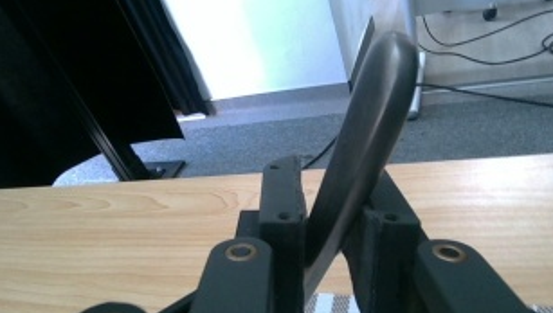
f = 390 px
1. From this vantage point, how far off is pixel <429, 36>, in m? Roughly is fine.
1.94 meters
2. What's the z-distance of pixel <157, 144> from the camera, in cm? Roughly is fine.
197 centimeters
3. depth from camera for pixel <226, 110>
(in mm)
2036 millimeters
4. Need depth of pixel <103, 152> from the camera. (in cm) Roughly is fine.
155 centimeters
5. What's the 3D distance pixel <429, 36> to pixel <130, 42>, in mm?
1411 millimeters
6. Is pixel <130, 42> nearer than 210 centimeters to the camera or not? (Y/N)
Y
